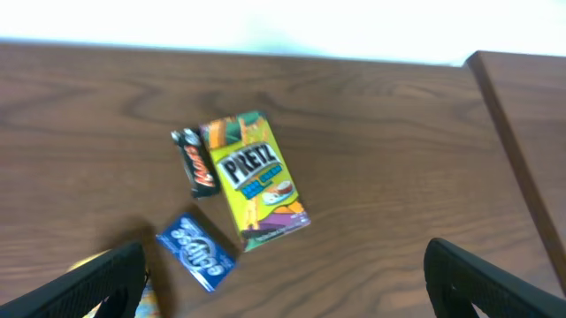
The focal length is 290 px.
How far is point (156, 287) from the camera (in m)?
0.284
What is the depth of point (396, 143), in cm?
40.8
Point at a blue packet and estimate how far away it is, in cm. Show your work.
Pixel: (199, 253)
Edge pixels: (171, 224), (223, 277)
Span in pixels = sqrt((223 - 171)^2 + (277 - 224)^2) = 74 px
Actual span ≈ 7.4 cm
Depth = focal length * actual span / span in pixels = 290 * 7.4 / 74 = 29.0 cm
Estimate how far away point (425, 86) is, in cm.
46.3
